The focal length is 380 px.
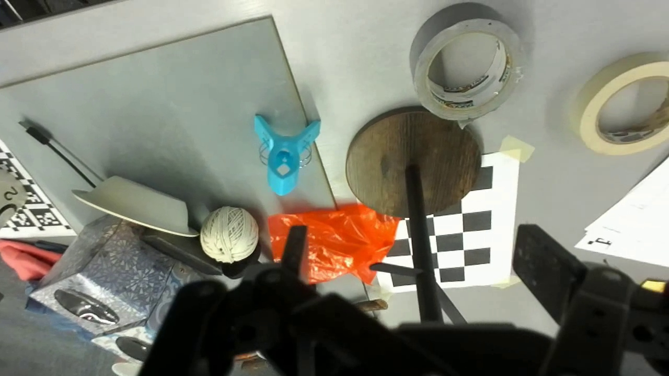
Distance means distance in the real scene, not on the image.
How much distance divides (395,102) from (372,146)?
60 mm

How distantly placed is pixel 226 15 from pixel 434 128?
261 millimetres

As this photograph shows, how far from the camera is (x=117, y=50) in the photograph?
0.429 meters

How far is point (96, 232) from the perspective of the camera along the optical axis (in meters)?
0.559

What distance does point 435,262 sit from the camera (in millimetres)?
634

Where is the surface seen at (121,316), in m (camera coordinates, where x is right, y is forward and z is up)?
(-0.302, 0.541, -0.181)

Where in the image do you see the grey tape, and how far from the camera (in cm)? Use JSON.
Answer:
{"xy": [509, 79], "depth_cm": 37.0}

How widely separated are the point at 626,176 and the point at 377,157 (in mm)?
322

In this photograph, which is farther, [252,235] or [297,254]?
[252,235]

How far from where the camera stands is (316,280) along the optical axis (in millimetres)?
622

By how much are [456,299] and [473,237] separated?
0.164 metres

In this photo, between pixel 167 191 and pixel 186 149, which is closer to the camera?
pixel 186 149

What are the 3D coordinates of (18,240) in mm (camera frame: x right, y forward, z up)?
(-561, 679, -92)

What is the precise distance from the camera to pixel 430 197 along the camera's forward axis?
1.717 feet

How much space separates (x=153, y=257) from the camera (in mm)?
586

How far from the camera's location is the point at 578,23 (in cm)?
37.7

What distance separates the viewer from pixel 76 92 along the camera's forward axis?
467 millimetres
